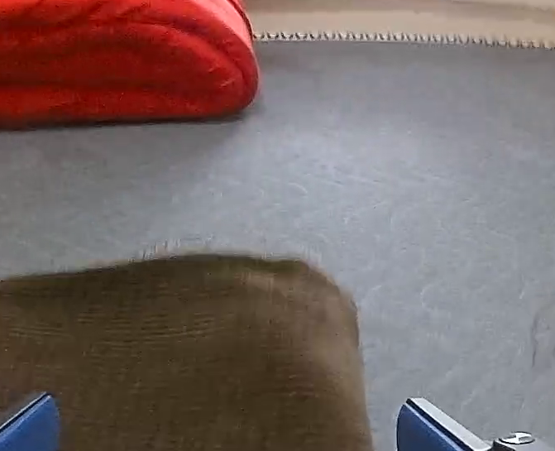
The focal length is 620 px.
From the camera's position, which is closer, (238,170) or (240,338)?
(240,338)

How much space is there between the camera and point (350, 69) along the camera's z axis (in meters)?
1.278

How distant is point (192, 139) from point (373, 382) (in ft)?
1.817

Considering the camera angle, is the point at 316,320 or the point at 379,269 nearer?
the point at 316,320

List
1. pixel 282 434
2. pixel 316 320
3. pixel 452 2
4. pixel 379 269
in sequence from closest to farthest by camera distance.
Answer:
pixel 282 434 < pixel 316 320 < pixel 379 269 < pixel 452 2

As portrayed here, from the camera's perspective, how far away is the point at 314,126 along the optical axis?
996mm

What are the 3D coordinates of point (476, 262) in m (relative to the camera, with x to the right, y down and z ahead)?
(0.224, 0.040, 0.674)

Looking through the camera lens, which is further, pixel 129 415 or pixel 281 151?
pixel 281 151

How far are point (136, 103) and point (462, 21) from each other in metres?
0.994

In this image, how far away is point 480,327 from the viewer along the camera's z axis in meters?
0.577

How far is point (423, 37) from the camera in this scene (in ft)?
5.093

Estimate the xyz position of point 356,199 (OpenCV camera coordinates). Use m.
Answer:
(0.102, -0.033, 0.792)

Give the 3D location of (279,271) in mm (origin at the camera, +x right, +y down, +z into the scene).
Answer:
(1, 37, 501)

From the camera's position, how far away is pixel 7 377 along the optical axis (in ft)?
1.300

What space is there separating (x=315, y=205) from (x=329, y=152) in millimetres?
165

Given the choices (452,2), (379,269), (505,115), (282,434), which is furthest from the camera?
(452,2)

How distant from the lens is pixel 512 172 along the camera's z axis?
875 millimetres

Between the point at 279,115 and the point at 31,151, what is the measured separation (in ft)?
1.346

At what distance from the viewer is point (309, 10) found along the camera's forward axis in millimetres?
1521

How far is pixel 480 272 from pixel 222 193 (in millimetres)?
340

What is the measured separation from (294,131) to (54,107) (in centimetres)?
40.2

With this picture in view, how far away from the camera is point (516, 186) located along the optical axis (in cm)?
84.0

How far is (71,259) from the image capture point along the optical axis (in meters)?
0.664
